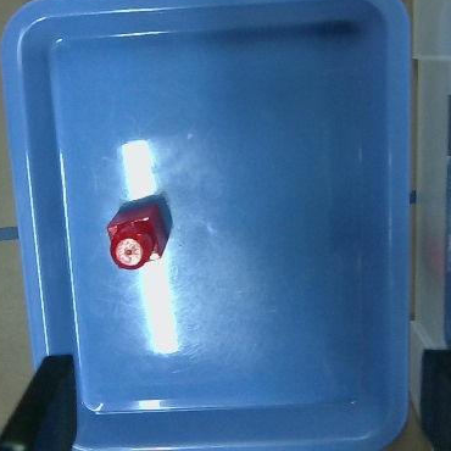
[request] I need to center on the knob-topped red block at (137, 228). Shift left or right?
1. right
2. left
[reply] 2
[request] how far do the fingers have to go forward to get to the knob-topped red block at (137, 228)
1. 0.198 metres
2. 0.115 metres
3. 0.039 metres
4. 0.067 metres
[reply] 1
